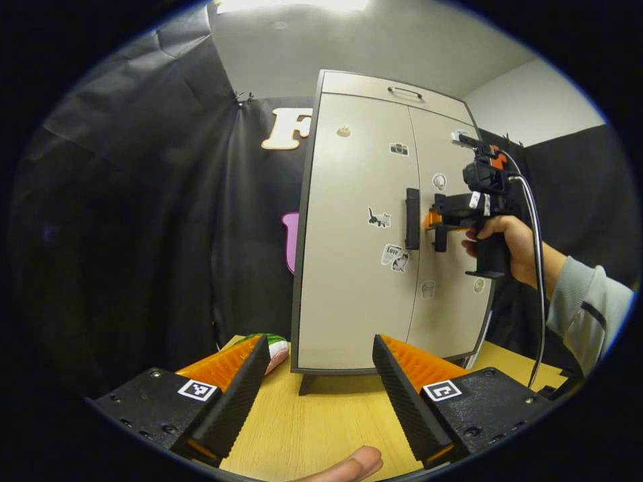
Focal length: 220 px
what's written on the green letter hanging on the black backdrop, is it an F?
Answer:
There is an F up there, but it's white or cream with a tan edge, not green.
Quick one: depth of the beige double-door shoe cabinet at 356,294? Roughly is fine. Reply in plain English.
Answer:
That's 17 inches.
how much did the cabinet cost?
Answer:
Can't tell the cabinet's price from a photo.
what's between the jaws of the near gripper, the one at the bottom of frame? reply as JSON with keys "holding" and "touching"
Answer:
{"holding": null, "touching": null}
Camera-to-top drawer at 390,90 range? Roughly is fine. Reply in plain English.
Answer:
Estimated at 18 inches.
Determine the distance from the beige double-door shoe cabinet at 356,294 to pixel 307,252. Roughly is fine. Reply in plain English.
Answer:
I'd say 6 inches.
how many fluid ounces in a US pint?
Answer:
16 US fl oz
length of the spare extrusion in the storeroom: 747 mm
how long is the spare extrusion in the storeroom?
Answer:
747 mm
